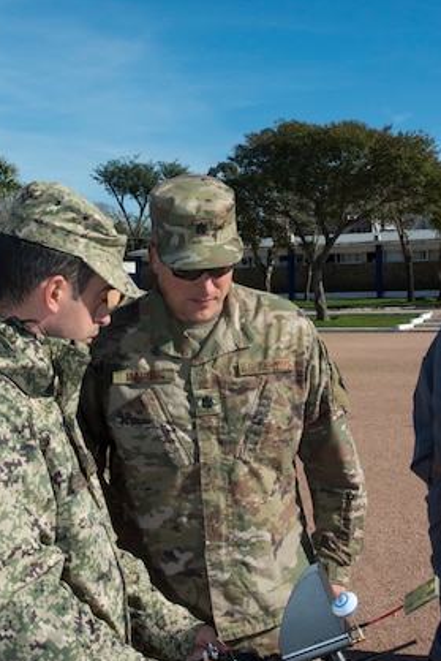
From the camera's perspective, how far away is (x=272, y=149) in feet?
111

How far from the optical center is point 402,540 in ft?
21.4

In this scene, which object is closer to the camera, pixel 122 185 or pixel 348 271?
pixel 348 271

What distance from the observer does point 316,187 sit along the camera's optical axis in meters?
33.1

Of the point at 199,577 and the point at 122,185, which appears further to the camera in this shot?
the point at 122,185

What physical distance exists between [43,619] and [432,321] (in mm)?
27301

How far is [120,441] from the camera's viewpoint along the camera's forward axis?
272cm

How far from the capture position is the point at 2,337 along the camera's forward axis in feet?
5.59

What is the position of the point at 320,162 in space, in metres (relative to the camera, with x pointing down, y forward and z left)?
(-5.88, 32.99, -3.49)

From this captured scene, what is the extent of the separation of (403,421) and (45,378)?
9.58m

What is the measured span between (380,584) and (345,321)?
22.6m

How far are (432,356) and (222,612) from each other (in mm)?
2190

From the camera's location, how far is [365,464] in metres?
8.75

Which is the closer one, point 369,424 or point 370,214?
point 369,424

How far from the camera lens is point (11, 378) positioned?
5.55ft

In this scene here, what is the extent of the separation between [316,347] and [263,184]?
31547 mm

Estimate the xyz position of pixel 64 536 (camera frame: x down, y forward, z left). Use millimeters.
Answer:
(376, 1773, 289)

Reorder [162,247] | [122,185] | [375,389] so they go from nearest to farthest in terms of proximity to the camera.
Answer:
[162,247] < [375,389] < [122,185]

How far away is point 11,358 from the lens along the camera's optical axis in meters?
1.69

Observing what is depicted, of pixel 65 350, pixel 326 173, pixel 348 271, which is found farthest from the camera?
pixel 348 271

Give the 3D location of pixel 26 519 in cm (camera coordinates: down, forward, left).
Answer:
(31, 160, 33)

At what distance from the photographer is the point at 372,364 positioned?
16.7m

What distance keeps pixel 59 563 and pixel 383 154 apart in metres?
31.8
